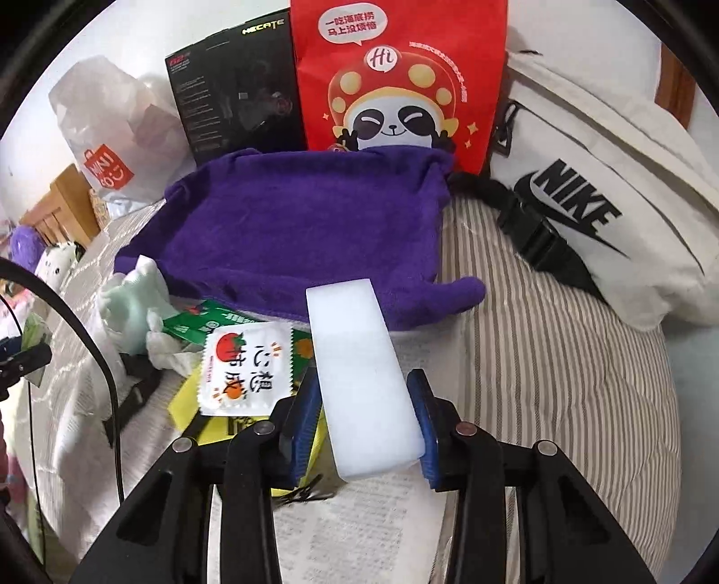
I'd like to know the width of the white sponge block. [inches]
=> 1.1
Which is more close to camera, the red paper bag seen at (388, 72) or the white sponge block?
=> white sponge block
